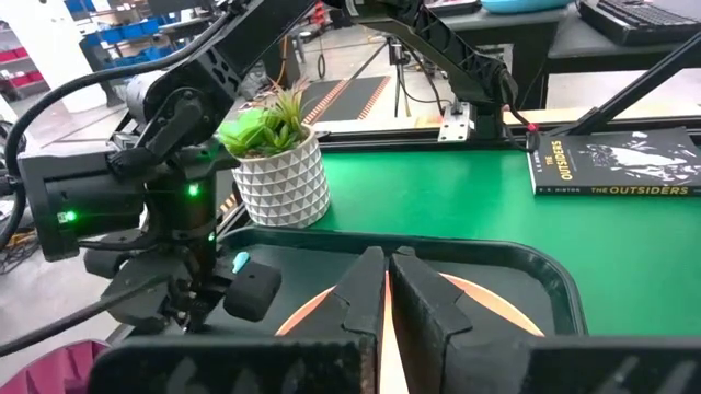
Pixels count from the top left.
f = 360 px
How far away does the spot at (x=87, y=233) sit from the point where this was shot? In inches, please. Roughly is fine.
10 in
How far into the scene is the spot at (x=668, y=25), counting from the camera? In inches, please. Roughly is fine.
33 in
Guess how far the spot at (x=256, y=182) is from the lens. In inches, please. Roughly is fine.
20 in
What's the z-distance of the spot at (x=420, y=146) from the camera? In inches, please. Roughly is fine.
29 in
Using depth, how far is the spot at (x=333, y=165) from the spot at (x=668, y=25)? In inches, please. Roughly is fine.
35 in
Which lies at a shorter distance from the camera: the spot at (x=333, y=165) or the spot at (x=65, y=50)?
the spot at (x=333, y=165)
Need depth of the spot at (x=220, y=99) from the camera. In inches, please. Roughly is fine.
12 in
